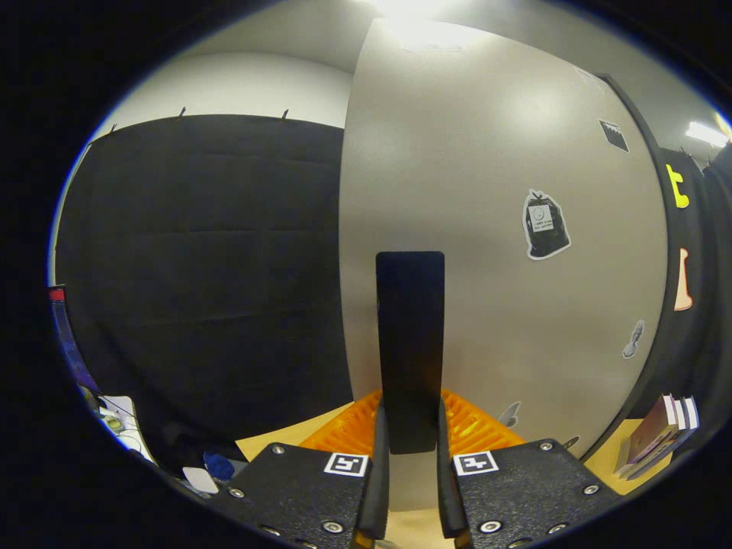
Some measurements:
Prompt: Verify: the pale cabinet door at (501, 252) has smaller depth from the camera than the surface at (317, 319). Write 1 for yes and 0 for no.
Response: 1

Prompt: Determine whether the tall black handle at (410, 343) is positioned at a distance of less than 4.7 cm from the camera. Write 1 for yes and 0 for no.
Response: 0

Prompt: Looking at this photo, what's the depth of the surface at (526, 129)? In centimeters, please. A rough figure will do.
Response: approximately 12 cm

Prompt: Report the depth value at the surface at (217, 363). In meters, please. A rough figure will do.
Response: approximately 0.92 m

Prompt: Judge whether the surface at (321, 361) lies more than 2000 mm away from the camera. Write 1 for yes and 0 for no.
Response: 0

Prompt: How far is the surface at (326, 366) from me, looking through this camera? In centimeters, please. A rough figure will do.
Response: approximately 119 cm

